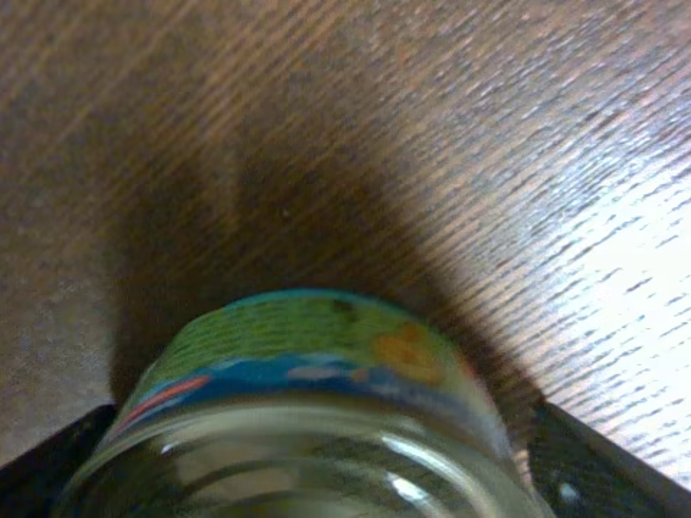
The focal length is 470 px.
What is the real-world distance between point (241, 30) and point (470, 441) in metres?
0.069

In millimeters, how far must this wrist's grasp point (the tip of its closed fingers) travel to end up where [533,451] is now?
41

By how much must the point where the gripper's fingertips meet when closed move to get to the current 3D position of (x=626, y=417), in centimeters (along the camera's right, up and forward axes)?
(6.1, 0.2, 0.2)

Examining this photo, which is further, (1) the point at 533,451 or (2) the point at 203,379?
(1) the point at 533,451

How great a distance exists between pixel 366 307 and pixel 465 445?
0.028 meters

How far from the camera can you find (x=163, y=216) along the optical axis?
0.080m

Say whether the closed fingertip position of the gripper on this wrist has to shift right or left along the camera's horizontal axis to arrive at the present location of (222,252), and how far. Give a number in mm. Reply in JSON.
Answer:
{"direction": "left", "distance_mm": 19}

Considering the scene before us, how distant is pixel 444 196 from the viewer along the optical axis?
7.9 centimetres

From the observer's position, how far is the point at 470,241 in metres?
0.082

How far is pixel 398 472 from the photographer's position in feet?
0.216

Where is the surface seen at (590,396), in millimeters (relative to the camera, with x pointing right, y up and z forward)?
(49, -28, 95)

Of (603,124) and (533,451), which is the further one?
(533,451)

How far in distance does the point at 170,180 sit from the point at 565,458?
84 mm

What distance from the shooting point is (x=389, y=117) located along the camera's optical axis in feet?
0.243

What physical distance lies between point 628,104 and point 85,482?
10.1 cm

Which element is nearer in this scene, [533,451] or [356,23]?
[356,23]

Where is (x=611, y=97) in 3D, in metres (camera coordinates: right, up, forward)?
(0.041, 0.025, 0.073)

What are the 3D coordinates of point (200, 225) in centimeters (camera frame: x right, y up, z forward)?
(-2.5, 0.6, 8.1)

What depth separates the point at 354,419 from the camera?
0.063 m

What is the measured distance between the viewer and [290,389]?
0.064m

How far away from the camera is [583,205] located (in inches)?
3.13

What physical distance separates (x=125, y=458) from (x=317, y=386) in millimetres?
30

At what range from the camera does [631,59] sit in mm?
71

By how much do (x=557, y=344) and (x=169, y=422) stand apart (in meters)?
0.070
